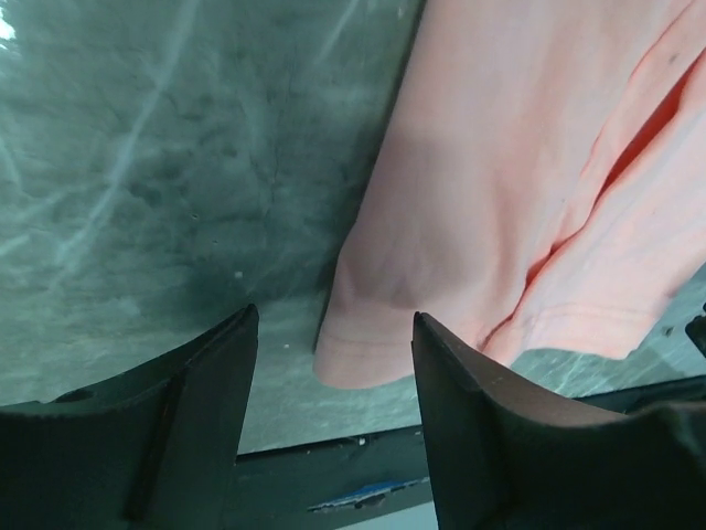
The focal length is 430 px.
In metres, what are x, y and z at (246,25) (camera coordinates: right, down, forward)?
(-0.023, -0.053, 0.095)

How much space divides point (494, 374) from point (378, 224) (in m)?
0.06

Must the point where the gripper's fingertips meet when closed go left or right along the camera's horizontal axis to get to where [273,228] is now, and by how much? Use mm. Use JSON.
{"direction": "left", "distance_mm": 18}

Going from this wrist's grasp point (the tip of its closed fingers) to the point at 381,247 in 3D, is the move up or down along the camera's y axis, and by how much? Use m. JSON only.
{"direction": "up", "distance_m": 0.024}

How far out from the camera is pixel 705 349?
21.4 cm

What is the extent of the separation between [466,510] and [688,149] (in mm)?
178

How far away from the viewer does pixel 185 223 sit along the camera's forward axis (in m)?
0.12

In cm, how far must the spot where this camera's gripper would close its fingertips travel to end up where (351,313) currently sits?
0.8

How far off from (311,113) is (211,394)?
0.07 m

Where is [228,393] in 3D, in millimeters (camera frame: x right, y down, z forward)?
(-33, 34, 116)

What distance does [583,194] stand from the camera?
156 millimetres

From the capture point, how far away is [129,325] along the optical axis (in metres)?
0.14

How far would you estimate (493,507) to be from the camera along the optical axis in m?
0.07

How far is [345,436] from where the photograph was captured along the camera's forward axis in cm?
24.3

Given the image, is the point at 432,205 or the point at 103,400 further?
the point at 432,205

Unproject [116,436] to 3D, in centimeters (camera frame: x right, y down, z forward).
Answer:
(-3.4, 2.4, 6.2)

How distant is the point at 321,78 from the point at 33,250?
0.282 ft

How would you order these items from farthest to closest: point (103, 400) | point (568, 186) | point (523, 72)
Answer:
point (568, 186) > point (523, 72) > point (103, 400)

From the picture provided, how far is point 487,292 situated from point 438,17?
99mm

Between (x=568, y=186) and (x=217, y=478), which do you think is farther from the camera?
(x=568, y=186)

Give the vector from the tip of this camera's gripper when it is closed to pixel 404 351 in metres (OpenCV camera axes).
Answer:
(0.027, 0.016, 0.025)

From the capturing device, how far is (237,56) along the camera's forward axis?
0.10 metres

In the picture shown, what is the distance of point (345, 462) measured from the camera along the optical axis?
0.26m

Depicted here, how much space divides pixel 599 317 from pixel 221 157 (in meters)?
0.21

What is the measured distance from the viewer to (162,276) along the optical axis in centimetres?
12.9

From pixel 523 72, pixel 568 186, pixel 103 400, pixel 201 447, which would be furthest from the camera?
pixel 568 186

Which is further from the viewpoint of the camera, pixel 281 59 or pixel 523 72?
pixel 523 72
